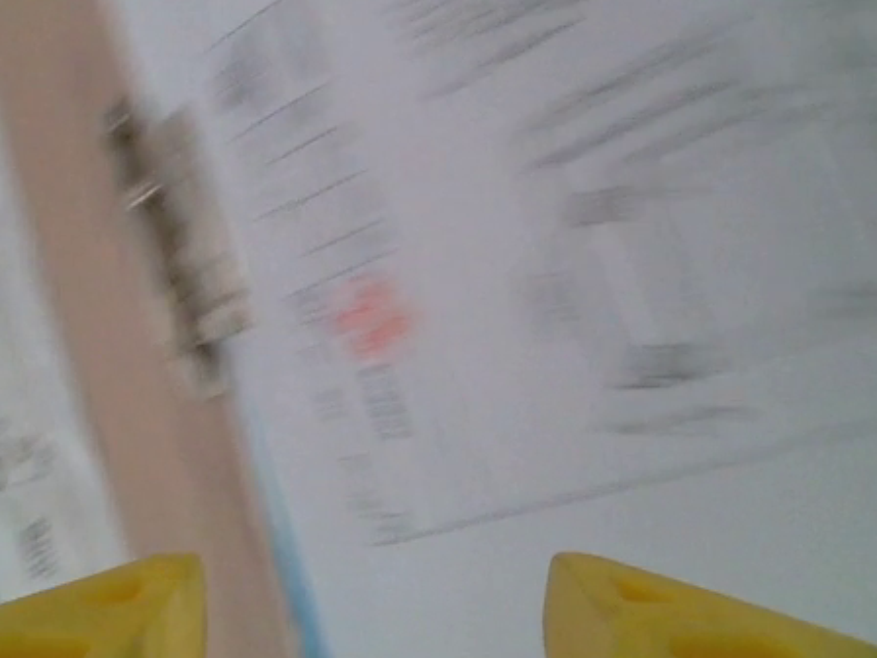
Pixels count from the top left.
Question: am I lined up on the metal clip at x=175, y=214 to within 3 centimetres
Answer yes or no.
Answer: no

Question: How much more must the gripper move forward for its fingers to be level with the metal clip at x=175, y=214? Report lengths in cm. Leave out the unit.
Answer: 15.6

